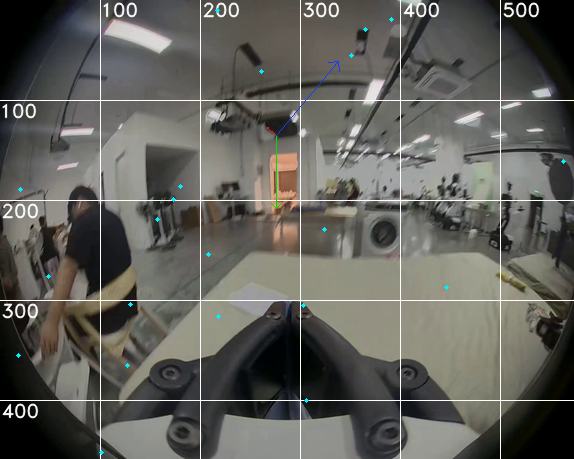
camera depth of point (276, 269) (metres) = 0.9
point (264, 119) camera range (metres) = 5.0
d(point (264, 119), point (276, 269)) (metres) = 5.7
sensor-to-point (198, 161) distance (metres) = 4.5
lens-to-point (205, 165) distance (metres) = 4.8
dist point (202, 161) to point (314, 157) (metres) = 4.2
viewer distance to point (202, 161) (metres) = 4.7
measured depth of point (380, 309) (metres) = 0.6
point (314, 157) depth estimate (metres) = 6.4
